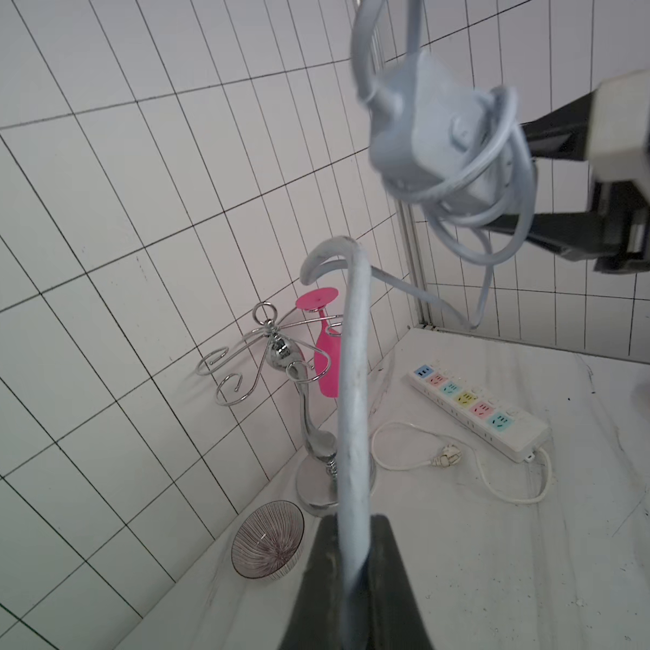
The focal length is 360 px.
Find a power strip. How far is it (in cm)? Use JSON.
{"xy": [514, 431], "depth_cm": 60.1}
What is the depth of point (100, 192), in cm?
45.6
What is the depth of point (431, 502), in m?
0.577
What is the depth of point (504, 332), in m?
0.911
